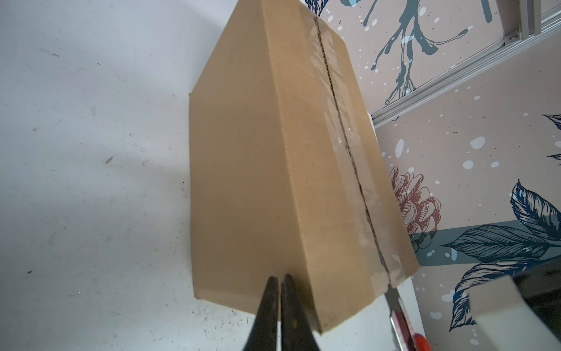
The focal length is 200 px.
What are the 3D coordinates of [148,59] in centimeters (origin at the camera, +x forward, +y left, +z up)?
(24.4, 16.2, 12.9)

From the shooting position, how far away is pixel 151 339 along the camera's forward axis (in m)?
0.166

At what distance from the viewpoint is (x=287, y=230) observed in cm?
9.5

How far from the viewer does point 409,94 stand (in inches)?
27.89

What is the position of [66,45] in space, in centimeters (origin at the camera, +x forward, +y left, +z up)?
(19.3, 21.0, 11.6)

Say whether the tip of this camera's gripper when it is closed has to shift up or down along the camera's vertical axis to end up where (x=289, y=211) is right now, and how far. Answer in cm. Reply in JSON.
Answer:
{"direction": "up", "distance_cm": 3.3}

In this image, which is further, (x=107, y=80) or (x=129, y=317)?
(x=107, y=80)

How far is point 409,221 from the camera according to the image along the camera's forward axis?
0.630 meters

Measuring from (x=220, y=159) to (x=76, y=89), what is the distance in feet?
0.531

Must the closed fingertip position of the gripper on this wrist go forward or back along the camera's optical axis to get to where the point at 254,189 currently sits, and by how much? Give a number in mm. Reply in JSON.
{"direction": "forward", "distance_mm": 26}

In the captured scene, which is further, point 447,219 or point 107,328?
point 447,219

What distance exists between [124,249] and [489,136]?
0.804m

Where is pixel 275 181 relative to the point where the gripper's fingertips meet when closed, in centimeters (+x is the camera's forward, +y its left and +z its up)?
(1.1, 0.1, 4.6)

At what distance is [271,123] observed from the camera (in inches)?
4.43

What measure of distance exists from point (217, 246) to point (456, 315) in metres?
0.667

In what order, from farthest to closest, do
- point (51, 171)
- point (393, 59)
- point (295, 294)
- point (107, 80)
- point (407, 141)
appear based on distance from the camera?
point (407, 141)
point (393, 59)
point (107, 80)
point (51, 171)
point (295, 294)

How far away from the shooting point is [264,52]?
0.409ft

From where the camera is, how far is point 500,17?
1.657 ft

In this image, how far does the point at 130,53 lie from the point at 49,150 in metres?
0.134

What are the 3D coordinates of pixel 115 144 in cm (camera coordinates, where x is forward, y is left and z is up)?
(19.4, 16.1, 2.5)

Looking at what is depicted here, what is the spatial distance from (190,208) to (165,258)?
5.0cm

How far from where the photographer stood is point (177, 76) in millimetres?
263

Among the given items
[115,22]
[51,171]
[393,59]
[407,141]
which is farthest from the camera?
[407,141]

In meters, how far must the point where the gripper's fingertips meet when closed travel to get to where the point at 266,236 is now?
0.023

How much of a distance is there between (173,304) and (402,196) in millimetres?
707

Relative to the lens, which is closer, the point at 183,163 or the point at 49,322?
the point at 49,322

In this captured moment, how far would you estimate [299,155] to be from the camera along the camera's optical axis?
0.349 ft
